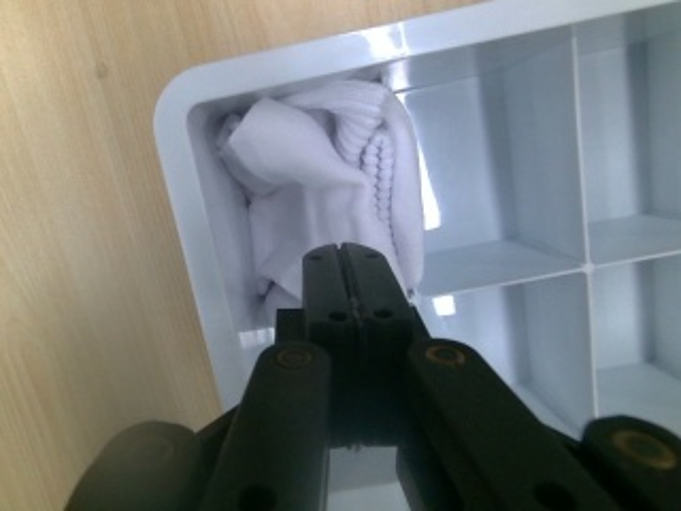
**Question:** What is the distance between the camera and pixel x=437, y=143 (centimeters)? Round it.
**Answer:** Looks like 20 cm.

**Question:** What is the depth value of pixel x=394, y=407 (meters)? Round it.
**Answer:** The depth is 0.08 m.

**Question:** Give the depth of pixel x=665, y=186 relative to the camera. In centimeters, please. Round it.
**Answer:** It's 21 cm away.

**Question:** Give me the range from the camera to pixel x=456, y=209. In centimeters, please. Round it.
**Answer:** It's 21 cm away.

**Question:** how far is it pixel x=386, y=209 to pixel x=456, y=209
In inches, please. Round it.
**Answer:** Close to 3 in.

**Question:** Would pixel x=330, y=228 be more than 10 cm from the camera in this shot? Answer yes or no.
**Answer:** Yes.

